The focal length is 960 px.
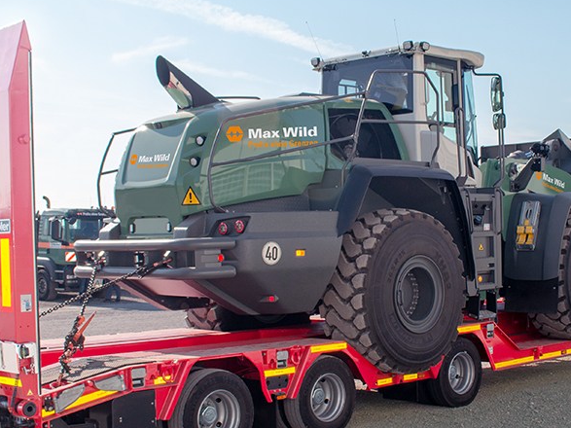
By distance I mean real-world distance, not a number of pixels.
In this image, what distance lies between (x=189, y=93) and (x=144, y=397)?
2.95 m

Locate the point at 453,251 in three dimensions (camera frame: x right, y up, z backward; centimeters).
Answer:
(158, -35, -894)

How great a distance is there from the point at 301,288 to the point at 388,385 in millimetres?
1734

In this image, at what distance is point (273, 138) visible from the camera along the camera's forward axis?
817 cm

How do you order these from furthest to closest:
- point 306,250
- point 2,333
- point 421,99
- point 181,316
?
point 181,316 → point 421,99 → point 306,250 → point 2,333

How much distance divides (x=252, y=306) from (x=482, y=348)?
9.70ft

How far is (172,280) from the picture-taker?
7.72m

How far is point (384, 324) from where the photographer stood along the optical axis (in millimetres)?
8248

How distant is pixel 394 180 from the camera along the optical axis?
890 centimetres

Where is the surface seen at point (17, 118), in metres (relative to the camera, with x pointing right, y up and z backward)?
(-1.75, 0.62, -6.41)

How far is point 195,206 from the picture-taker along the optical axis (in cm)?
785

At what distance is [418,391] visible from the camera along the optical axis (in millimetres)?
9345

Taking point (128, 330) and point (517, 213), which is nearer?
point (517, 213)

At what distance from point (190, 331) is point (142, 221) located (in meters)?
1.75

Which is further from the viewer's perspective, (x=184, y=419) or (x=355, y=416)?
(x=355, y=416)

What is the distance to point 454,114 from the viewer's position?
32.7 ft

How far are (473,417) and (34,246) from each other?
447 cm

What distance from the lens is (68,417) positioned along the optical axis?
682 cm

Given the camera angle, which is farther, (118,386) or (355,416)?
(355,416)

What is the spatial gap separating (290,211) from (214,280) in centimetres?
91

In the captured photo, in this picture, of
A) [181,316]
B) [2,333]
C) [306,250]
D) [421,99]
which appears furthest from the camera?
[181,316]

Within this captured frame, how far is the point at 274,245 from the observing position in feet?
25.4

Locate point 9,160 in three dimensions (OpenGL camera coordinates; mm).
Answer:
(-1801, 350, -6394)
